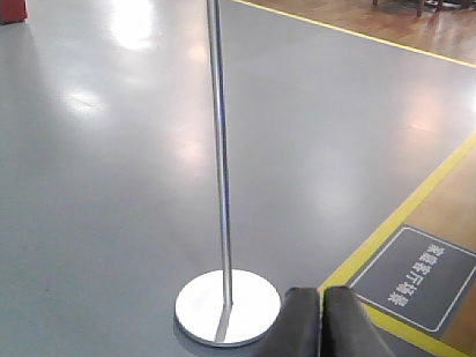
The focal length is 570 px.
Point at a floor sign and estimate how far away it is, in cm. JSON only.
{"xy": [418, 277], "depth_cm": 173.5}
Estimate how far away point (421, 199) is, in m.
2.128
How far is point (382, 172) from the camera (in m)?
2.283
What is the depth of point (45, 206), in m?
1.895
